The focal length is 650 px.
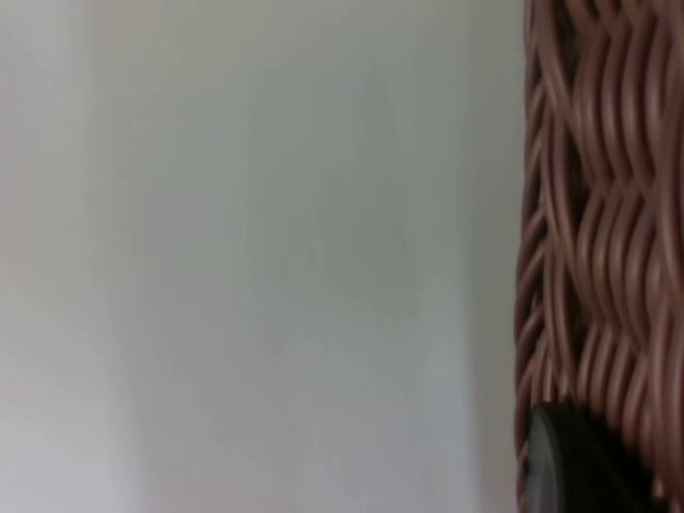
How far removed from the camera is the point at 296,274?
233mm

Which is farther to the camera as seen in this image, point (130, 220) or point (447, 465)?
point (447, 465)

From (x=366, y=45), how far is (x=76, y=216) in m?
0.115

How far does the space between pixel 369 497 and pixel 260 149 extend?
13.3 cm

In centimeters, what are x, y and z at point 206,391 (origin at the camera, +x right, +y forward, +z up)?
(-4.7, 22.3, -4.2)

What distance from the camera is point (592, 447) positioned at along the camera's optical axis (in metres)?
0.121

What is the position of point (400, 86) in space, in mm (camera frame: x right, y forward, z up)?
(20, 241, 67)

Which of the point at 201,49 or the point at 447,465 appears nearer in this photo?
the point at 201,49

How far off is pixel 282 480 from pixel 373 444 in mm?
36

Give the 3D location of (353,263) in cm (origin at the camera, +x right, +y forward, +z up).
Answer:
(0.3, 23.9, 0.2)

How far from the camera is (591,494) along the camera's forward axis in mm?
110

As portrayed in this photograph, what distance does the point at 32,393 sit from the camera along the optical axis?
8.08 inches

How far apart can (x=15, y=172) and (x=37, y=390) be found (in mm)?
68

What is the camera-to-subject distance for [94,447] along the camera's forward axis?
0.696 ft

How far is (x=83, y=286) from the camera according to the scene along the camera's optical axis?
0.209m

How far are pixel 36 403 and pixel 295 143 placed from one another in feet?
0.390

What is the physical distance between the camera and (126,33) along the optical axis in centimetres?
21.0

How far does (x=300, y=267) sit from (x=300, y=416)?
5.3 centimetres

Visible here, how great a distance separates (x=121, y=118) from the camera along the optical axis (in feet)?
0.691

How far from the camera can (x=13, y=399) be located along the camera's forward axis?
0.204 metres
